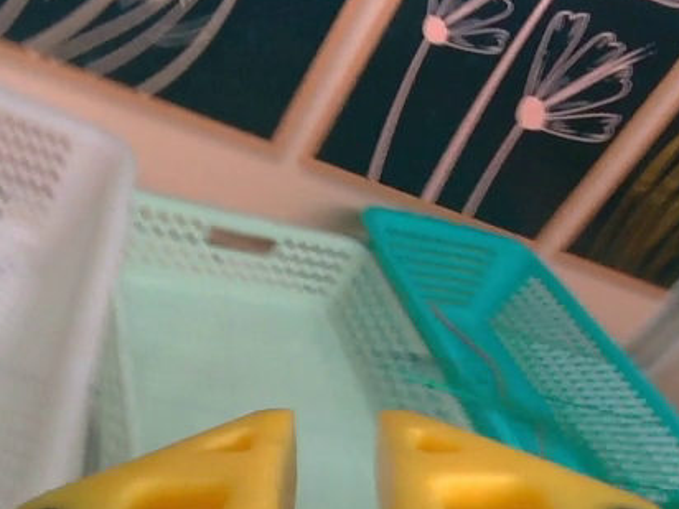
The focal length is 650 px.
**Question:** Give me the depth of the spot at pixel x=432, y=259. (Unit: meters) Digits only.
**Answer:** 0.712

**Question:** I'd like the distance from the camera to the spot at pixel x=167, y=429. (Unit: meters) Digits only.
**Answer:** 0.450

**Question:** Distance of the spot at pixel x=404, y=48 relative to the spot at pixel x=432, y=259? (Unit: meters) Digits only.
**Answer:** 0.232

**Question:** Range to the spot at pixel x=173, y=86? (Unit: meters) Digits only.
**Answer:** 0.571

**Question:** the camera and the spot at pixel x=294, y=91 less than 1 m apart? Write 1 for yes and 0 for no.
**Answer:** 1

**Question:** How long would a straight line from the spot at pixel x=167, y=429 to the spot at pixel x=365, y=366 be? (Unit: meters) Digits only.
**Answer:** 0.200

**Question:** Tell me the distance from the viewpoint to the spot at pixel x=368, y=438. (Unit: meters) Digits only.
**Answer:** 0.542

